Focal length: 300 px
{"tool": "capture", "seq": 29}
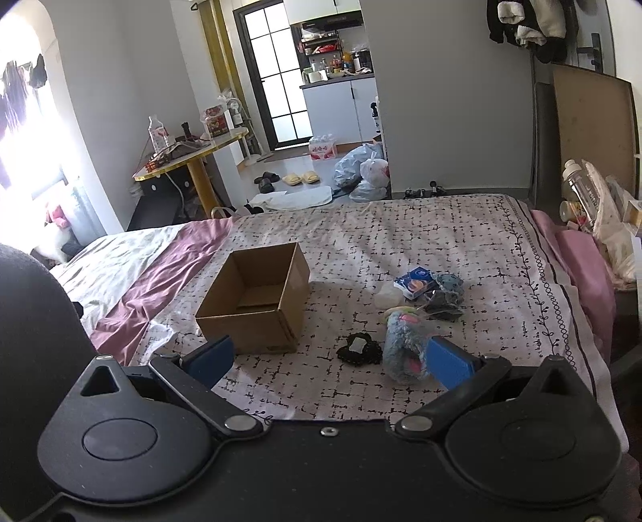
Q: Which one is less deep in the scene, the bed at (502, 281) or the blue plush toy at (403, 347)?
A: blue plush toy
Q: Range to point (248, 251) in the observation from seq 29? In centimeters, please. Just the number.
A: 60.6
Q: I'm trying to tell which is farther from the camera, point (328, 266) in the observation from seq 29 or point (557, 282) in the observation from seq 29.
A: point (328, 266) in the observation from seq 29
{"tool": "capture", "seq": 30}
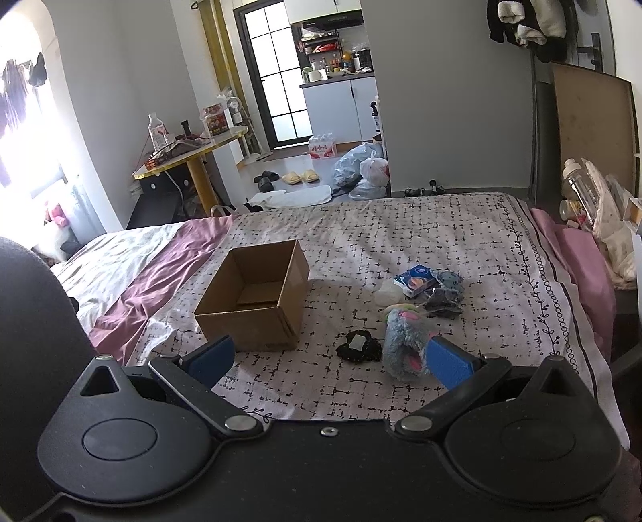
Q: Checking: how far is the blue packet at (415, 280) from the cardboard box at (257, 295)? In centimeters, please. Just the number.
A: 32.0
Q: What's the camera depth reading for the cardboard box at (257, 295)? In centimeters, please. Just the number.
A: 61.5
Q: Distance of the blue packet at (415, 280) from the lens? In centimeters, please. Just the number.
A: 53.7
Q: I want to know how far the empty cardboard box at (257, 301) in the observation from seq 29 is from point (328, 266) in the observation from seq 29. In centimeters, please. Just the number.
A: 17.9
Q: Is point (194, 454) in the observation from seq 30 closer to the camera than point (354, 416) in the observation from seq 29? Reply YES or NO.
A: YES.
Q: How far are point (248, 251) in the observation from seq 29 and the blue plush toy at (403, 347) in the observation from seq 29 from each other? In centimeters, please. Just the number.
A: 37.5
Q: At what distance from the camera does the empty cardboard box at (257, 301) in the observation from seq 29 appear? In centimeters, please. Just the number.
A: 60.8
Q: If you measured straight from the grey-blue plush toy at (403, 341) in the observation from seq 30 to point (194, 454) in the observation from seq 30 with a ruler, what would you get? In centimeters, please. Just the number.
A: 36.0
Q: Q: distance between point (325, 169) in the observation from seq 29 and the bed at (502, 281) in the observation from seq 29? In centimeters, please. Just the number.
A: 223.2
